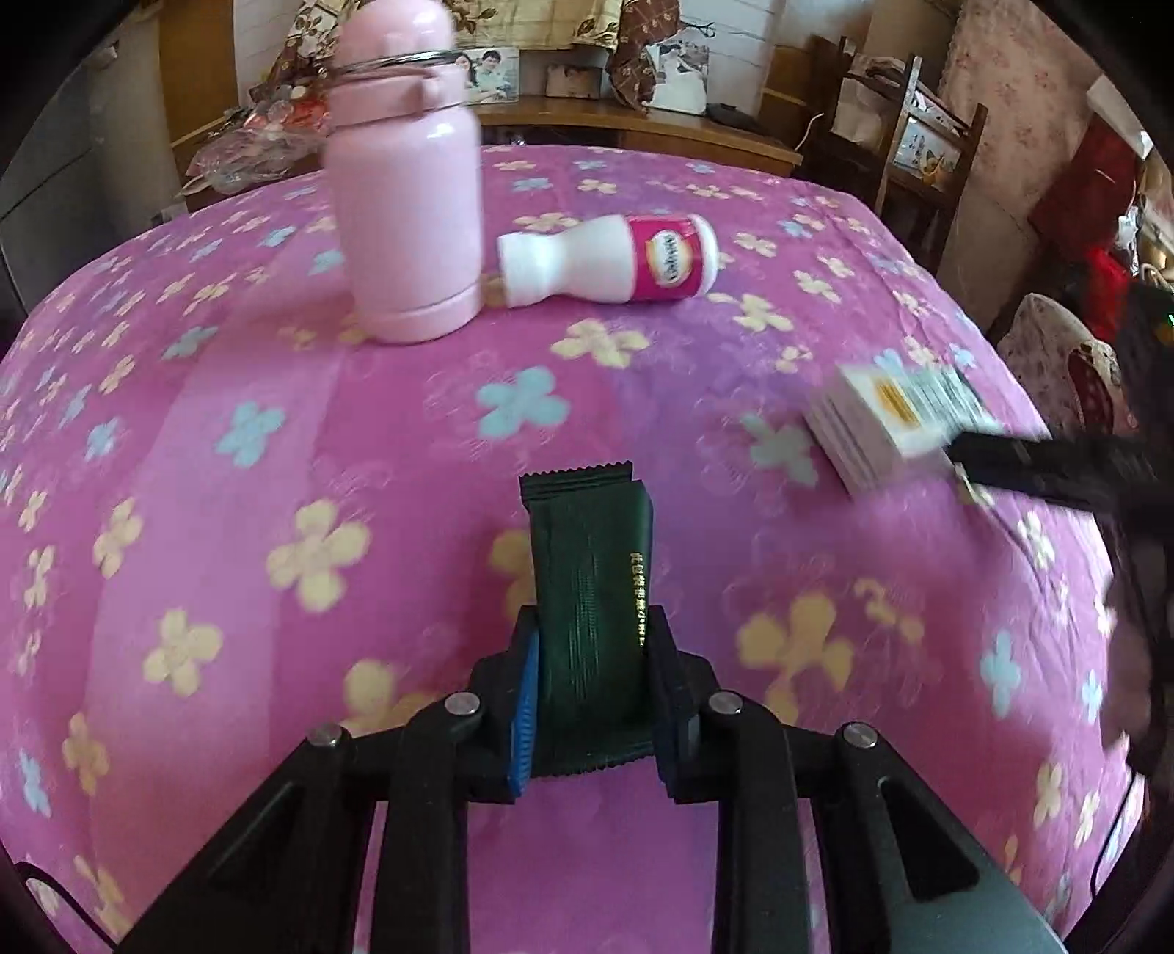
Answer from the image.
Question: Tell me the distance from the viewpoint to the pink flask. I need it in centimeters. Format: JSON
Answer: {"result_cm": 13.5}

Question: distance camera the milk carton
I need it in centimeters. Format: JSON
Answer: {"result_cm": 14.4}

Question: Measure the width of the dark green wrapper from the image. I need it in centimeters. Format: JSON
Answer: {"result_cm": 2.6}

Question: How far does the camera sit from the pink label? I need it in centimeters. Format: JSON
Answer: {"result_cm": 19.4}

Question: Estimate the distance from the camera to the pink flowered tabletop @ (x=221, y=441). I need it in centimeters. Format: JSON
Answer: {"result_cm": 15.7}

